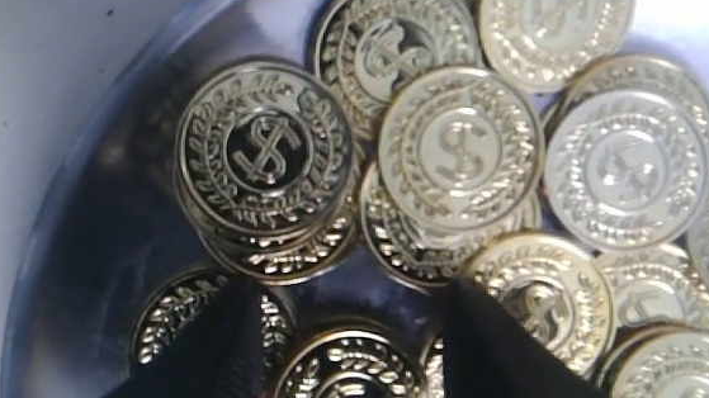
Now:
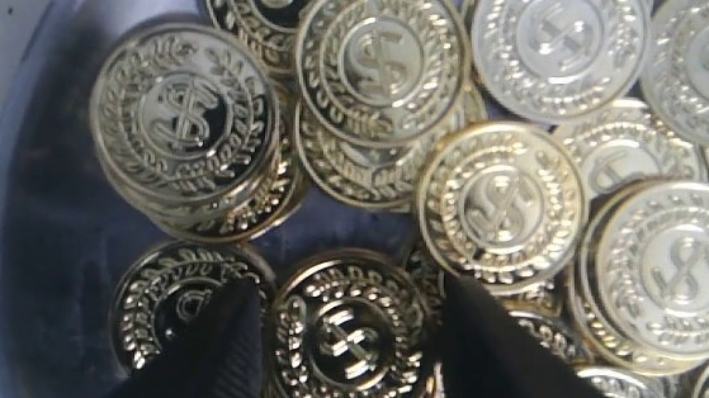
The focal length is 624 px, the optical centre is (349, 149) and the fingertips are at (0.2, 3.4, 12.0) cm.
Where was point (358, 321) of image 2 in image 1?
out of view
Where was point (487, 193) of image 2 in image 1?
[525, 299]
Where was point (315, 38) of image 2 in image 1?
[407, 112]
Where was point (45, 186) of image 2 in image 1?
[110, 185]
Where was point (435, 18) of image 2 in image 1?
[521, 124]
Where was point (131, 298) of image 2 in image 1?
[159, 311]
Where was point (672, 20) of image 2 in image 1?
out of view
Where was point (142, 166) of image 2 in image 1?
[213, 187]
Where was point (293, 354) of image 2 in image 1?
out of view
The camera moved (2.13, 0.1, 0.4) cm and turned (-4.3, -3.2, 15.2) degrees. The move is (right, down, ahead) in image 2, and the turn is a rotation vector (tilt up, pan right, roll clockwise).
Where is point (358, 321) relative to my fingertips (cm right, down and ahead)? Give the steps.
In image 1: out of view, so can't triangulate
Depth ≈ 12.2 cm
Right of the camera = (x - centre x) * depth / focal length = (358 - 349) * 12.2 / 624 = 0.2 cm
Down from the camera = (y - centre y) * depth / focal length = (321 - 149) * 12.2 / 624 = 3.4 cm
Offset = (right, down, depth) - fingertips = (0.2, 3.4, 12.2) - (0.2, 3.4, 12.0) = (0.0, 0.0, 0.2) cm
Would the fingertips close on that exact spot? yes
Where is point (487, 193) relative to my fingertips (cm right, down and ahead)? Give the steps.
In image 1: (525, 299)
Lens distortion: small
Corrected for the turn = (525, 299) rotated by (4.3, 3.2, -15.2) degrees = (588, 197)
Shift in x = 588 - 487 = 101 px
Pixels from centre = 588 - 349 = 239 px
Depth = (focal length * move right - pixels from centre * move ahead) / shift = (624 * 2.13 - 239 * 0.4) / 101 = (1329.12 - 95.6) / 101 = 1233.52 / 101 = 12.2 cm
Right of the camera = (x - centre x) * depth / focal length = (487 - 349) * 12.2 / 624 = 2.7 cm
Down from the camera = (y - centre y) * depth / focal length = (193 - 149) * 12.2 / 624 = 0.9 cm
Offset = (right, down, depth) - fingertips = (2.7, 0.9, 12.2) - (0.2, 3.4, 12.0) = (2.5, -2.5, 0.2) cm
Would the fingertips close on that exact spot? no
